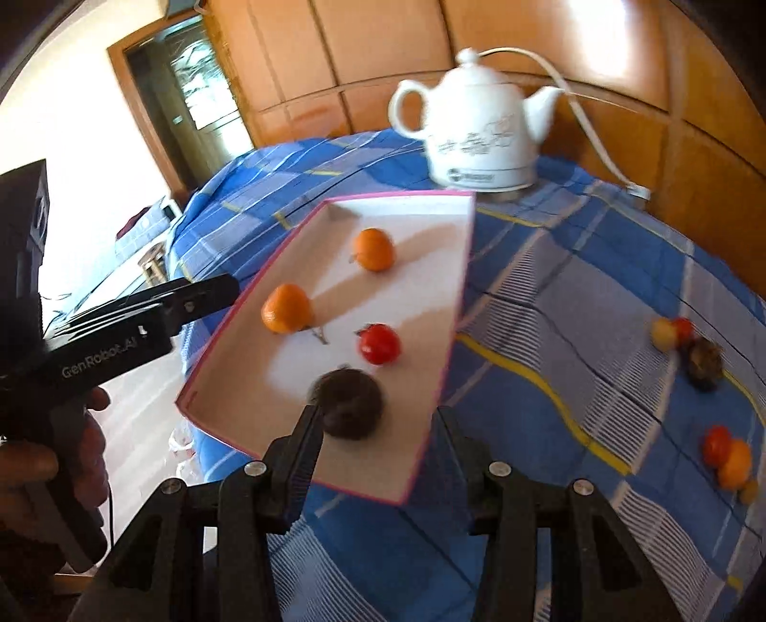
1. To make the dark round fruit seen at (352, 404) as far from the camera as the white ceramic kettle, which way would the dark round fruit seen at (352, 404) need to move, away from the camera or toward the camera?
Away from the camera
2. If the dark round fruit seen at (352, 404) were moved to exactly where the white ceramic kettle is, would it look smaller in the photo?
Yes
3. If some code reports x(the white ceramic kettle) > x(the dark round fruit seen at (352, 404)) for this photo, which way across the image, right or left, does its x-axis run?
Right
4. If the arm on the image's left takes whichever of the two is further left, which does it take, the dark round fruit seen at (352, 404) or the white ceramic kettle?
The dark round fruit
